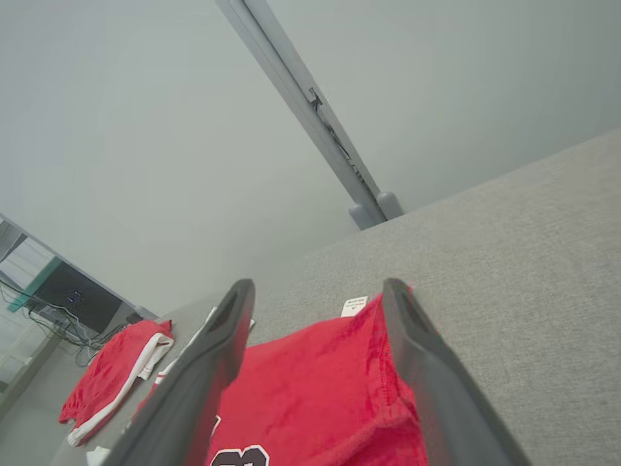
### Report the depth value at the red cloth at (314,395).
0.257 metres

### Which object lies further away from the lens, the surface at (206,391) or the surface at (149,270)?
The surface at (149,270)

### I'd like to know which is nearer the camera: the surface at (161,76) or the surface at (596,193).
The surface at (596,193)

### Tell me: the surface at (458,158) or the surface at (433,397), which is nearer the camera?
The surface at (433,397)

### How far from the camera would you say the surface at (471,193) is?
0.361 metres

